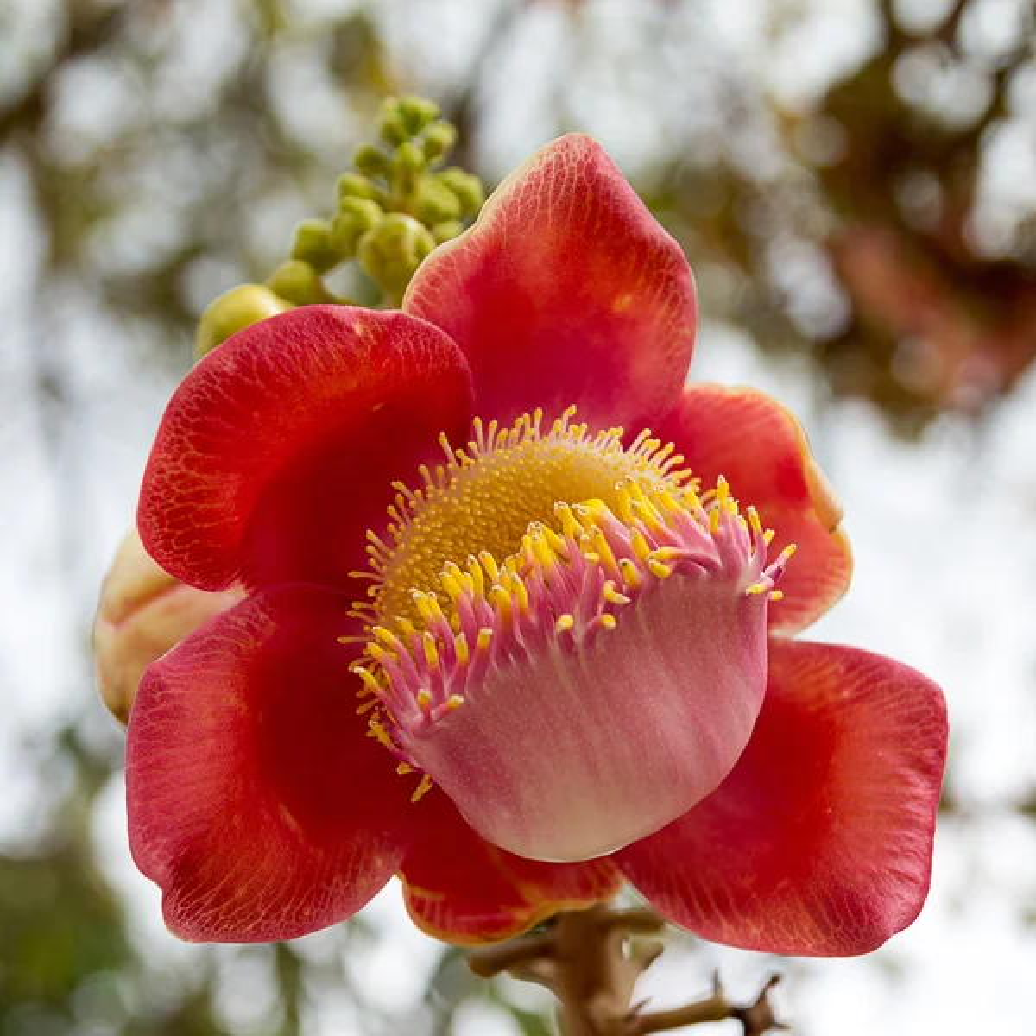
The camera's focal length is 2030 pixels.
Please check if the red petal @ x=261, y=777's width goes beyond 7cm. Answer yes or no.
no
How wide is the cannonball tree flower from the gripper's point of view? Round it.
approx. 9cm
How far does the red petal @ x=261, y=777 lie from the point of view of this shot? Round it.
approx. 20cm
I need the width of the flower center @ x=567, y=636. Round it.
approx. 4cm
